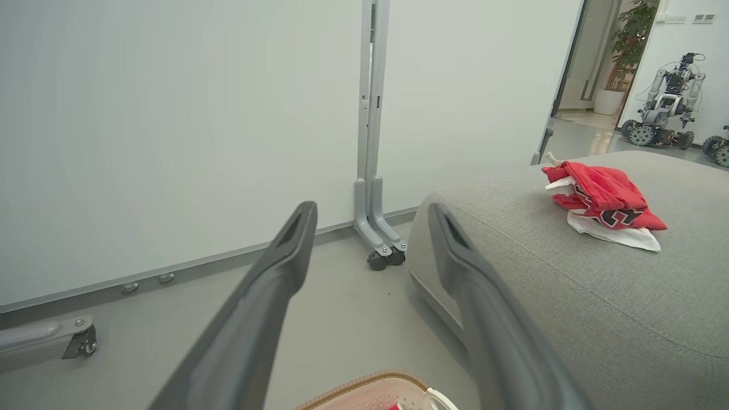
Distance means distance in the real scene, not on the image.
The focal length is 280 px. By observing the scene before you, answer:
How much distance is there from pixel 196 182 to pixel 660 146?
404.2 centimetres

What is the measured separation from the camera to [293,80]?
70.4 cm

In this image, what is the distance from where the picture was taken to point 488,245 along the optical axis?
493 millimetres

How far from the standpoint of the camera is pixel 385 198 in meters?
1.007

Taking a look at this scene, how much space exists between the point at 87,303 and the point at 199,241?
1.055ft

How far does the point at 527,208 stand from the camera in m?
0.522

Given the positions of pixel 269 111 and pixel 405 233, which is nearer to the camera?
pixel 269 111

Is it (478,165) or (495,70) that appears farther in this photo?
(478,165)

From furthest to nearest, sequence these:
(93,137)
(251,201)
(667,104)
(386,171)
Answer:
(667,104) → (386,171) → (251,201) → (93,137)

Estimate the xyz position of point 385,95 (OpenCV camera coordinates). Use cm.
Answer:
(6.7, -30.7, 85.0)

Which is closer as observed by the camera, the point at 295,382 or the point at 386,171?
the point at 295,382

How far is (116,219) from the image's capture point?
62.0cm

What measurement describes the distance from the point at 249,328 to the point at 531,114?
147.3 cm

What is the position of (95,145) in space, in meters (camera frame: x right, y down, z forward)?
(-0.554, -0.105, 0.551)

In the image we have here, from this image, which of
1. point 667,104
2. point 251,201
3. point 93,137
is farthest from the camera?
point 667,104

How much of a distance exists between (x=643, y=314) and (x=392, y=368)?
1.471 feet

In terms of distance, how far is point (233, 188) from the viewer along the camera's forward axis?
0.732 meters

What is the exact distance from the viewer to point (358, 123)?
33.28 inches

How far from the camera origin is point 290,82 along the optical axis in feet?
2.302

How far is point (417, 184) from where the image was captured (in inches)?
41.85

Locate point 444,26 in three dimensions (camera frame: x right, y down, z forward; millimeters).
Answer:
(250, -528, 855)

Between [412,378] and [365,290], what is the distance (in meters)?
0.370

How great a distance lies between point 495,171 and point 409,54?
2.333 feet
